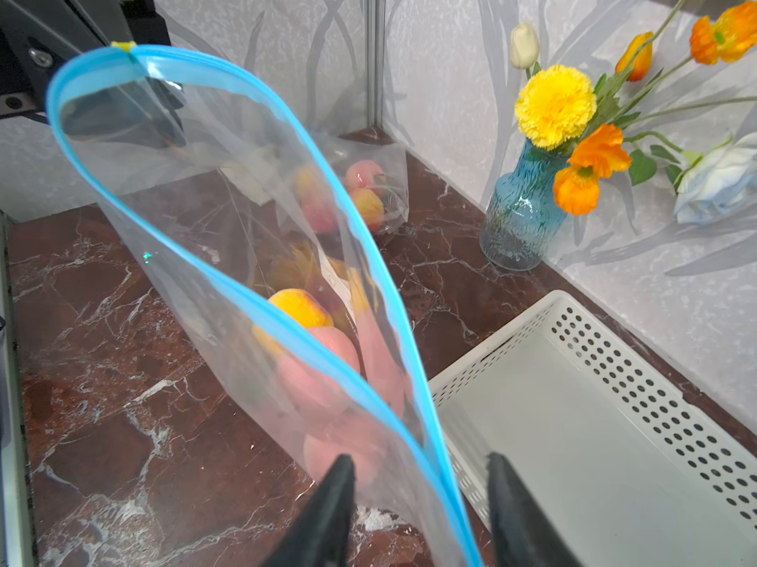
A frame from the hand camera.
Prompt: If the gripper visits the blue zip strip at 105,67 and then comes home, is the homeward part of the trip rightward as seen from the wrist camera?
Response: yes

Prompt: A card covers exactly one half of the image, right or left. Which half must it be if the blue zip strip at 105,67 is showing?
Response: right

